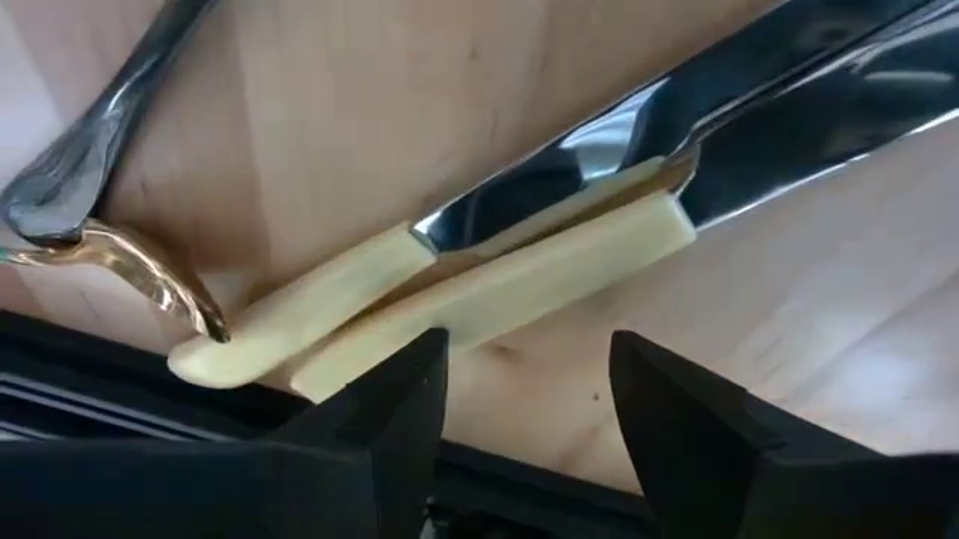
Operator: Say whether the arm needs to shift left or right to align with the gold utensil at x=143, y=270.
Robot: left
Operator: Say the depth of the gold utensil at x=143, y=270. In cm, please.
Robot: 11.9
